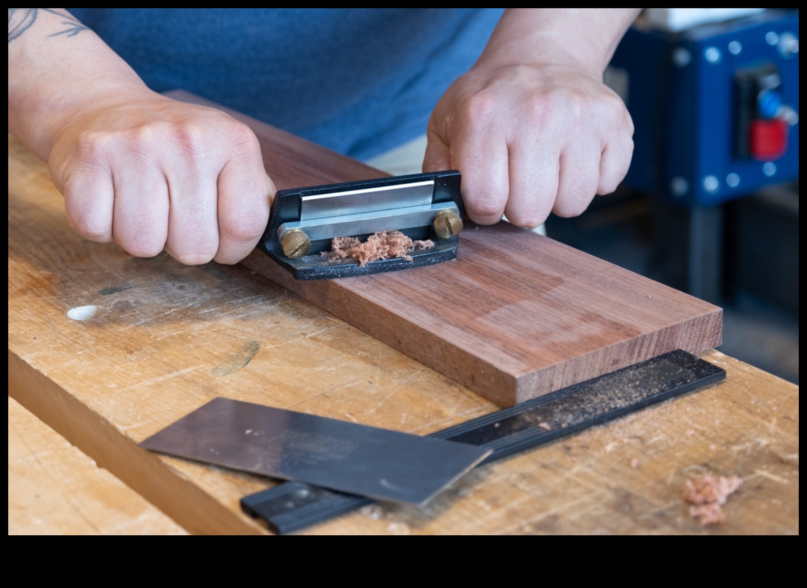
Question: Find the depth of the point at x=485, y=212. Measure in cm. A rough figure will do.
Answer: 67

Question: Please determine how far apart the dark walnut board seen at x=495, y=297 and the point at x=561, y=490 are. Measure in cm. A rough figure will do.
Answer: 13

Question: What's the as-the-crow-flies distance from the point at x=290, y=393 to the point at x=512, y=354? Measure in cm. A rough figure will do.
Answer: 10

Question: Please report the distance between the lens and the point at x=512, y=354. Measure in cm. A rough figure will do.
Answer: 56

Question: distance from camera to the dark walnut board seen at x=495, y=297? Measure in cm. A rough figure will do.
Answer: 61

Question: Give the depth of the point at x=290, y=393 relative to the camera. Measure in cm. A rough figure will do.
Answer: 56

